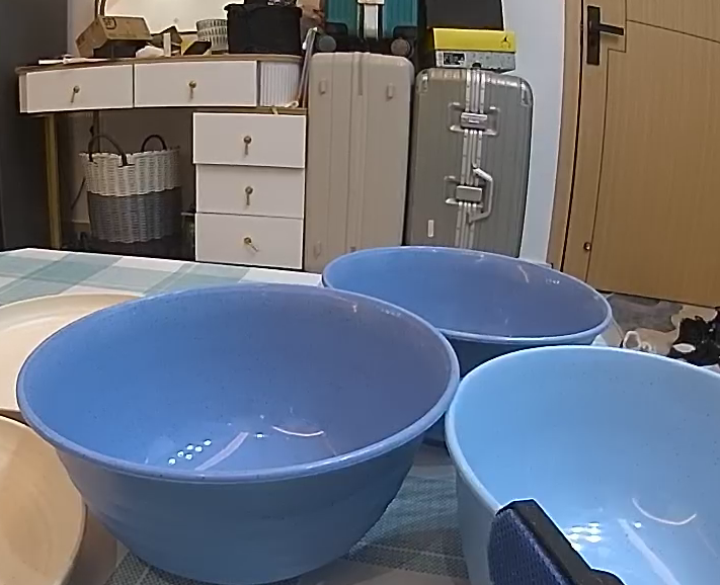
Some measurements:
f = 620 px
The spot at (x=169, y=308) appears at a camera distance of 31.7 cm.
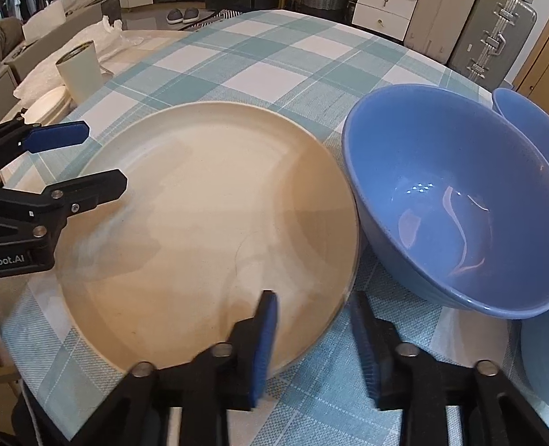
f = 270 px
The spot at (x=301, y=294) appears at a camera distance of 16.6 cm.
